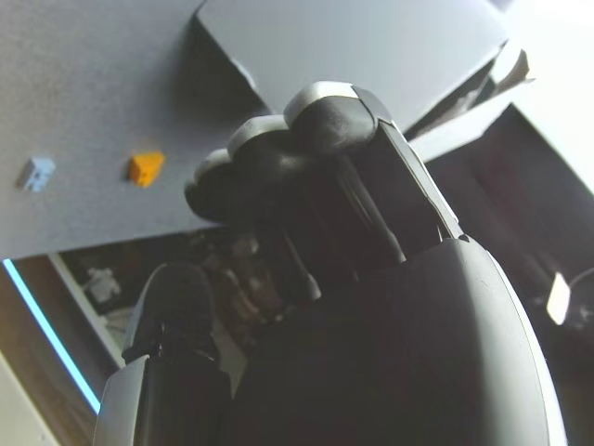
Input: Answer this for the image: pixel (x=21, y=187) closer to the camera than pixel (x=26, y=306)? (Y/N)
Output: Y
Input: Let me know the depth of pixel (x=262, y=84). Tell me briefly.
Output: That's 0.214 m.
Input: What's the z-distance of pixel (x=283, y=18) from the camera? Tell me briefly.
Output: Its depth is about 0.205 m.
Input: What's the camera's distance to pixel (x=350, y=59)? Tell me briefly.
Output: Close to 0.195 m.
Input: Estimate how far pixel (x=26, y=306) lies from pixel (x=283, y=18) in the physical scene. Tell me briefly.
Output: Roughly 0.615 m.
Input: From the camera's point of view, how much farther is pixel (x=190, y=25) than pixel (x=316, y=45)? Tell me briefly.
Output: By about 0.033 m.
